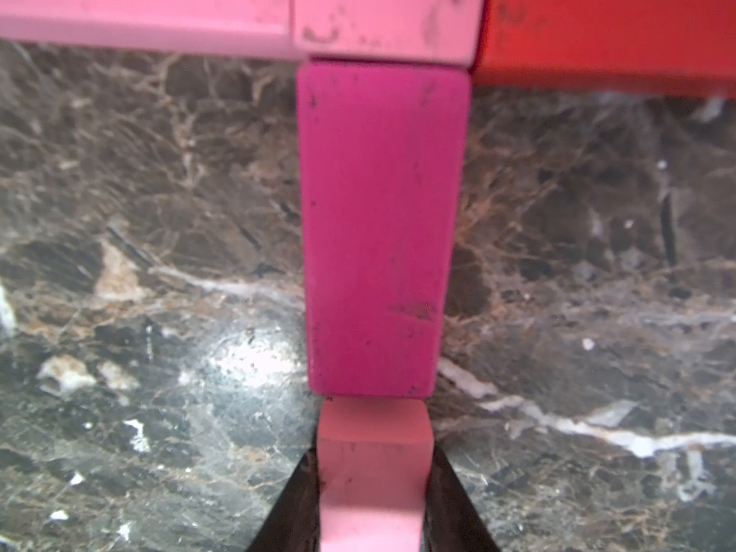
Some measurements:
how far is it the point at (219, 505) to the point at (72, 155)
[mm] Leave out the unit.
105

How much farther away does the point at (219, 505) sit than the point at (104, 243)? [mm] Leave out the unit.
28

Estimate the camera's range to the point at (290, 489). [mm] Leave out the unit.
73

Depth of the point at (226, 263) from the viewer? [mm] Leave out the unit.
77

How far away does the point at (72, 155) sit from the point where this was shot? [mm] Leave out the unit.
70

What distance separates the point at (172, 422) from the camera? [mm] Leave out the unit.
93

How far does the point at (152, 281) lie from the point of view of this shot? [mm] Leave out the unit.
79

